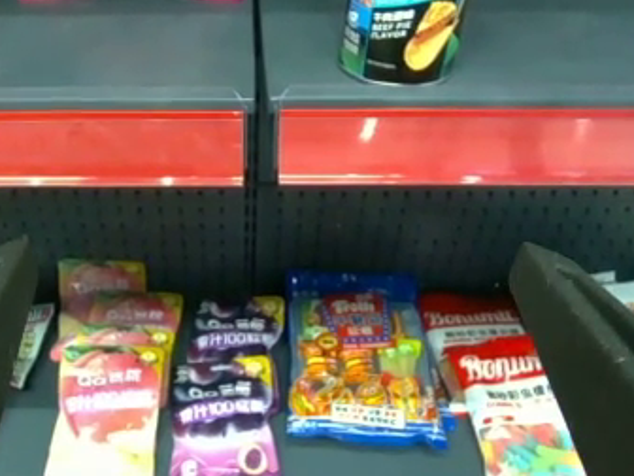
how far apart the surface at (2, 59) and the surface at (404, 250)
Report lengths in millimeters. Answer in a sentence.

In the real scene, the surface at (2, 59) and the surface at (404, 250) are separated by 540 mm, point to point.

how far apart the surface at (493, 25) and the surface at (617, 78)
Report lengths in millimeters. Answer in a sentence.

In the real scene, the surface at (493, 25) and the surface at (617, 78) are separated by 98 mm, point to point.

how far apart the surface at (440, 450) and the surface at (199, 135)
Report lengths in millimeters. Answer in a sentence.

In the real scene, the surface at (440, 450) and the surface at (199, 135) are separated by 453 mm, point to point.

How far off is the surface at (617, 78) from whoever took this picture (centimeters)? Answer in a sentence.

The camera is separated from the surface at (617, 78) by 36.8 cm.

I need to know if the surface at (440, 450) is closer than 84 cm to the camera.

Yes

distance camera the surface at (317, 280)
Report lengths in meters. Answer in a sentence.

The surface at (317, 280) appears at a camera distance of 0.764 m.

